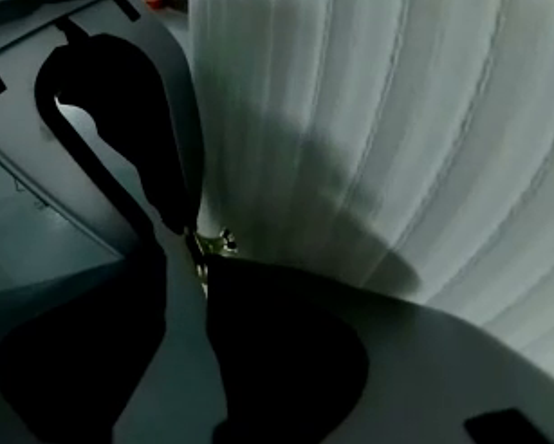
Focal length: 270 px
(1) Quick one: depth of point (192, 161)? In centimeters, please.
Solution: 13.1
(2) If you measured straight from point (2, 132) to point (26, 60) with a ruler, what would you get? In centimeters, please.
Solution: 3.2
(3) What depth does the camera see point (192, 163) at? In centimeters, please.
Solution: 13.1
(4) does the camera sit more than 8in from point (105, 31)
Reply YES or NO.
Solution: NO
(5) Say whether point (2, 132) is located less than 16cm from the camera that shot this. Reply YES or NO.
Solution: YES
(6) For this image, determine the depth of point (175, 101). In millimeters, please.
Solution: 116
